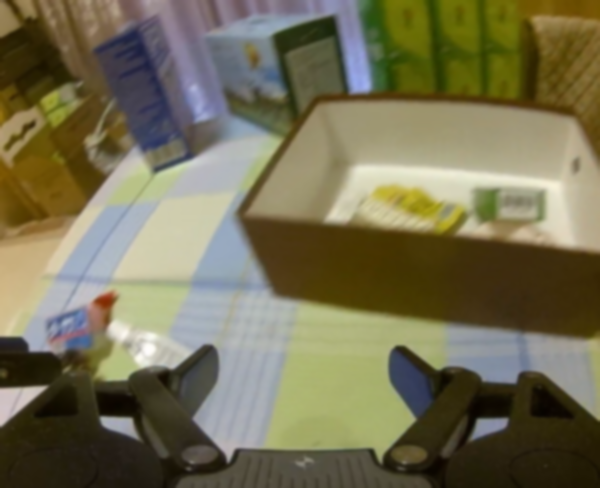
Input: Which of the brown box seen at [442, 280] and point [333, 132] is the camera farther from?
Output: Point [333, 132].
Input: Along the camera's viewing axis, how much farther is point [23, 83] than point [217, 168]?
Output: 699 millimetres.
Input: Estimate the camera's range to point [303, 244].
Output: 297 millimetres.
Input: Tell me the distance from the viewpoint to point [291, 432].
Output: 273 millimetres.
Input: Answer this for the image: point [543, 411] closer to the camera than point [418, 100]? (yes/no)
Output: Yes.
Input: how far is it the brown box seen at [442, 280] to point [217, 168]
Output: 454 millimetres.
